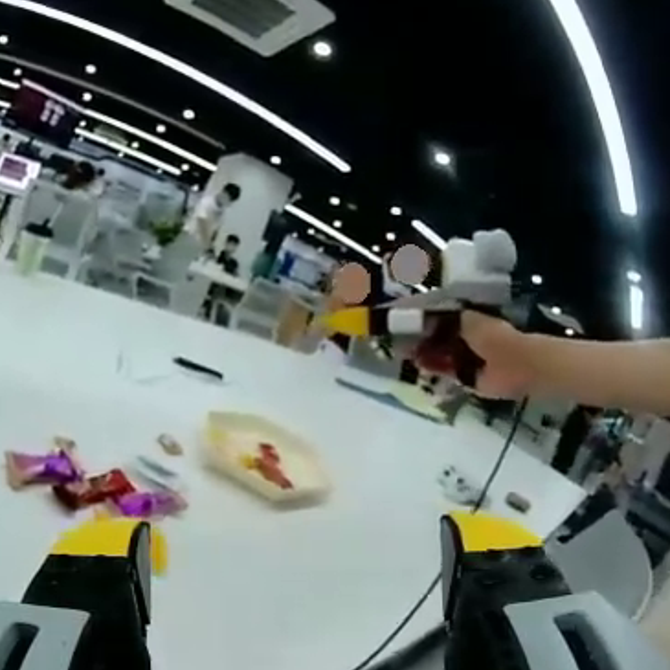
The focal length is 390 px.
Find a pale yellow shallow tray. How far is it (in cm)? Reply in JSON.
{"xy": [234, 435], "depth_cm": 59.7}
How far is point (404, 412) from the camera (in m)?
1.346
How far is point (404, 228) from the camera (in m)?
5.049
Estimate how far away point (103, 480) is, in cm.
35.1
